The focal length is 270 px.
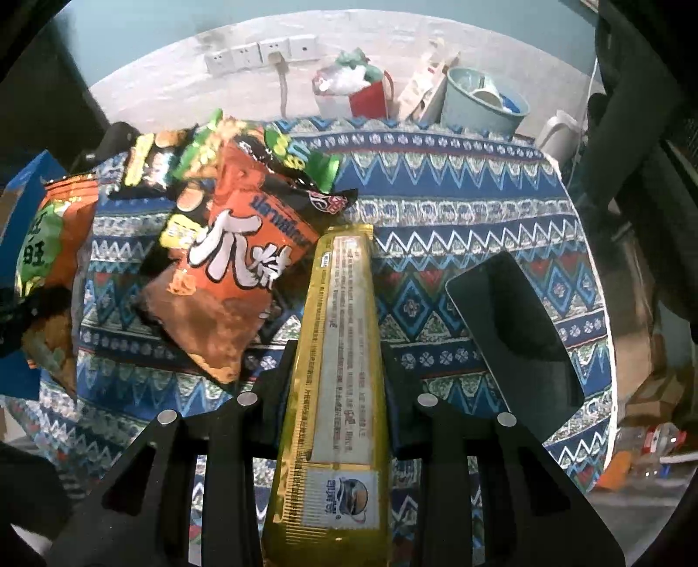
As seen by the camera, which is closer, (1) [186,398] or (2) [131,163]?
(1) [186,398]

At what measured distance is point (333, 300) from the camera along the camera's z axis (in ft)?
0.397

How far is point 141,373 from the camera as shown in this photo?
0.577ft

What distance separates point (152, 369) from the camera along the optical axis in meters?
0.179

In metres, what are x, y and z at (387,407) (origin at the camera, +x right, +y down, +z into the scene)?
(0.016, 0.041, 0.080)

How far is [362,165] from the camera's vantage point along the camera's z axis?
236mm

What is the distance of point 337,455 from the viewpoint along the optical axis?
2.53 inches

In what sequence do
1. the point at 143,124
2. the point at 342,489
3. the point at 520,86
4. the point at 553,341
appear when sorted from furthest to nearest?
the point at 143,124
the point at 520,86
the point at 553,341
the point at 342,489

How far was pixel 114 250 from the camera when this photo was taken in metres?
0.213

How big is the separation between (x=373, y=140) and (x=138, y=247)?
0.856ft

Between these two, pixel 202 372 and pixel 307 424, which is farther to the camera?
pixel 202 372

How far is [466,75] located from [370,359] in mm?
803

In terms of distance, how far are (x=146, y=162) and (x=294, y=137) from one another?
167 mm

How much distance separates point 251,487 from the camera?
0.050 meters

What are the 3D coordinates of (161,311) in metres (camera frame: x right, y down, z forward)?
(-0.107, 0.018, 0.137)

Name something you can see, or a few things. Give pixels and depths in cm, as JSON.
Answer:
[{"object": "red bag", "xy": [367, 96], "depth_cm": 50.6}, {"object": "bucket", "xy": [484, 100], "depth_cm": 44.9}, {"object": "smaller orange bag", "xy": [227, 279], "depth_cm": 14.7}, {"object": "green bag", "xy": [301, 157], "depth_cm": 19.6}, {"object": "long gold snack packet", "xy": [340, 349], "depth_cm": 9.8}, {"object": "dark phone", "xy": [515, 332], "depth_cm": 17.5}]

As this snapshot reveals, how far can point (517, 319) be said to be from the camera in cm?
17.8

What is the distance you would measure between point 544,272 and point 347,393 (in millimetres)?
218
